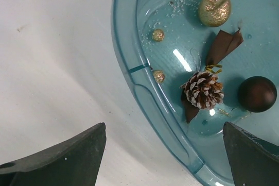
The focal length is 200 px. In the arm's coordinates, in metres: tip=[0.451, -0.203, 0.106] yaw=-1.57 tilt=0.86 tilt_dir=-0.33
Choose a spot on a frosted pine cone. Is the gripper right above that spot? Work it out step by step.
Frosted pine cone: at (204, 89)
Going straight down, the gripper lands at: (155, 122)
Offset right in the image ≈ 0.064 m
Offset up in the image ≈ 0.026 m
Image right, in the arm's axes = (cos(yaw), sin(yaw)) = (cos(-1.57), sin(-1.57)) = (0.001, -1.000)
Image up, in the arm's axes = (-sin(yaw), cos(yaw)) = (1.000, 0.001)
Move = offset right · image right + offset up · image up = 0.064 · (0.001, -1.000) + 0.026 · (1.000, 0.001) = (0.026, -0.064) m
Target = tip + move = (0.451, -0.203) + (0.026, -0.064) = (0.477, -0.267) m
Distance to move = √(0.026² + (-0.064)²) = 0.069 m
Lined up (within 0.02 m)? 0.069 ≥ 0.02, so no
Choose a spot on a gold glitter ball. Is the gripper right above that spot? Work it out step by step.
Gold glitter ball: at (214, 9)
Going straight down, the gripper lands at: (155, 122)
Offset right in the image ≈ 0.084 m
Offset up in the image ≈ 0.116 m
Image right, in the arm's axes = (cos(yaw), sin(yaw)) = (cos(-1.57), sin(-1.57)) = (0.001, -1.000)
Image up, in the arm's axes = (-sin(yaw), cos(yaw)) = (1.000, 0.001)
Move = offset right · image right + offset up · image up = 0.084 · (0.001, -1.000) + 0.116 · (1.000, 0.001) = (0.116, -0.084) m
Target = tip + move = (0.451, -0.203) + (0.116, -0.084) = (0.567, -0.287) m
Distance to move = √(0.116² + (-0.084)²) = 0.143 m
Lined up (within 0.02 m)? 0.143 ≥ 0.02, so no
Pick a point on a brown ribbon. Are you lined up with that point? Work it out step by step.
Brown ribbon: at (225, 45)
Going straight down, the gripper lands at: (155, 122)
Offset right in the image ≈ 0.107 m
Offset up in the image ≈ 0.080 m
Image right, in the arm's axes = (cos(yaw), sin(yaw)) = (cos(-1.57), sin(-1.57)) = (0.001, -1.000)
Image up, in the arm's axes = (-sin(yaw), cos(yaw)) = (1.000, 0.001)
Move = offset right · image right + offset up · image up = 0.107 · (0.001, -1.000) + 0.080 · (1.000, 0.001) = (0.080, -0.107) m
Target = tip + move = (0.451, -0.203) + (0.080, -0.107) = (0.531, -0.310) m
Distance to move = √(0.080² + (-0.107)²) = 0.134 m
Lined up (within 0.02 m)? 0.134 ≥ 0.02, so no
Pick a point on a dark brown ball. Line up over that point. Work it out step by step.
Dark brown ball: at (257, 94)
Going straight down, the gripper lands at: (155, 122)
Offset right in the image ≈ 0.140 m
Offset up in the image ≈ 0.019 m
Image right, in the arm's axes = (cos(yaw), sin(yaw)) = (cos(-1.57), sin(-1.57)) = (0.001, -1.000)
Image up, in the arm's axes = (-sin(yaw), cos(yaw)) = (1.000, 0.001)
Move = offset right · image right + offset up · image up = 0.140 · (0.001, -1.000) + 0.019 · (1.000, 0.001) = (0.019, -0.140) m
Target = tip + move = (0.451, -0.203) + (0.019, -0.140) = (0.470, -0.343) m
Distance to move = √(0.019² + (-0.140)²) = 0.141 m
Lined up before the move (within 0.02 m)? 0.141 ≥ 0.02, so no
